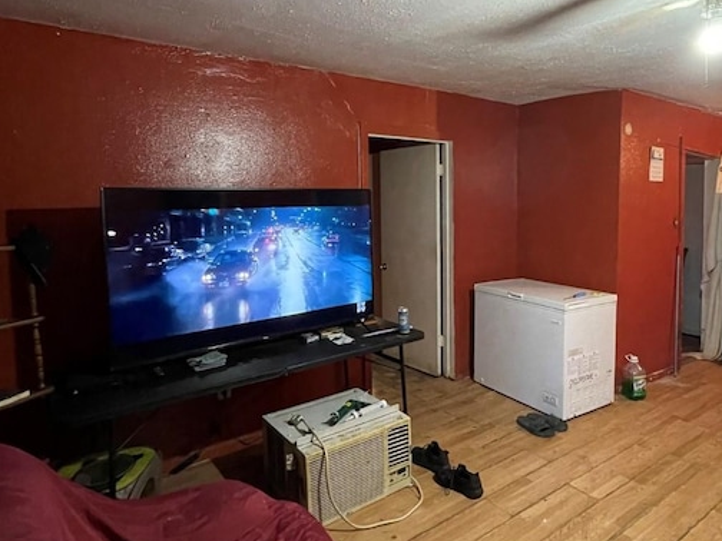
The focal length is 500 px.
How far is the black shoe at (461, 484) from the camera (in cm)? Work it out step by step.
Edges: (434, 473), (483, 493)
Physical size parallel to the image plane ~ 27.3 cm
Size in pixels = sqrt((483 - 434)**2 + (493 - 473)**2) = 53 px
Depth = focal length * physical size / size in pixels = 500 * 27.3 / 53 = 257.5 cm
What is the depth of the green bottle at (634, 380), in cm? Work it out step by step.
Edges: (635, 355), (632, 401)
Physical size parallel to the image plane ~ 33.7 cm
Size in pixels = sqrt((635 - 632)**2 + (401 - 355)**2) = 46 px
Depth = focal length * physical size / size in pixels = 500 * 33.7 / 46 = 366.3 cm
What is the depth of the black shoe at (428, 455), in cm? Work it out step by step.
Edges: (411, 458), (449, 458)
Physical size parallel to the image plane ~ 21.1 cm
Size in pixels = 449 - 411 = 38 px
Depth = focal length * physical size / size in pixels = 500 * 21.1 / 38 = 277.6 cm
